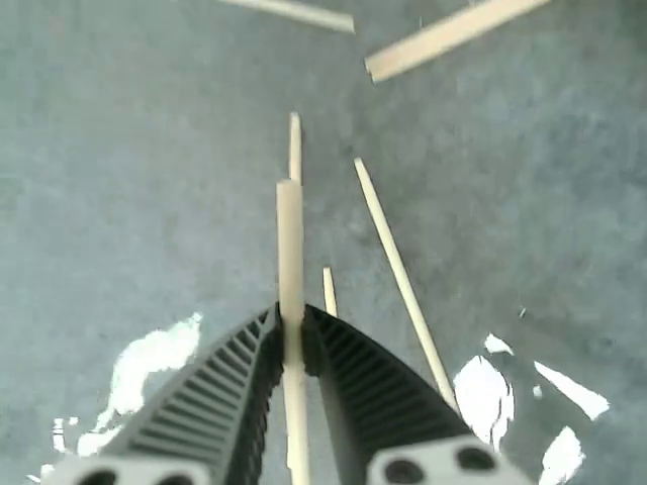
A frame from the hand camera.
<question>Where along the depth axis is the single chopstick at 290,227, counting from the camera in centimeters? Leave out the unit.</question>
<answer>12.1</answer>
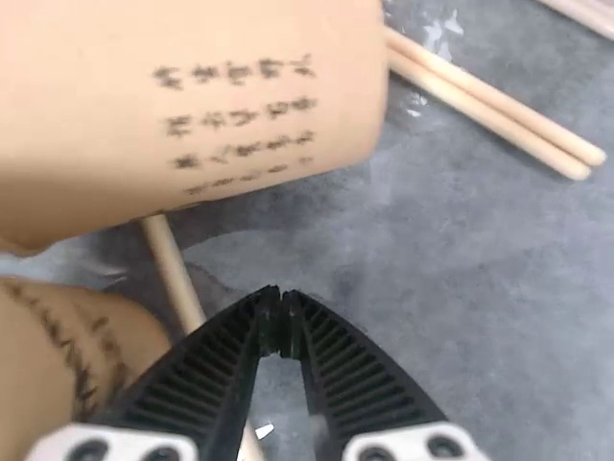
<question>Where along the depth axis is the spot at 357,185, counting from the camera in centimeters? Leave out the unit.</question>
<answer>13.8</answer>
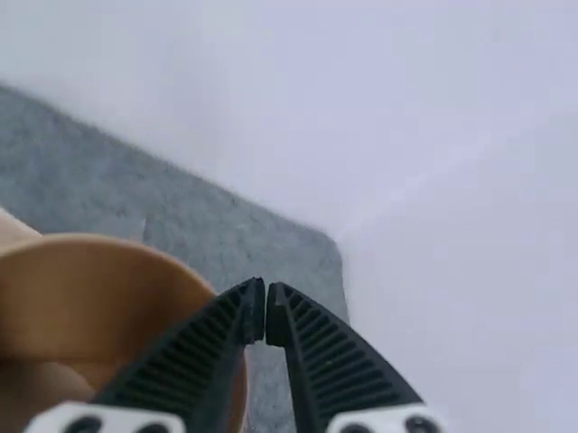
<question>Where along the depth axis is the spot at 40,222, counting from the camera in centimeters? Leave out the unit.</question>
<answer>30.5</answer>
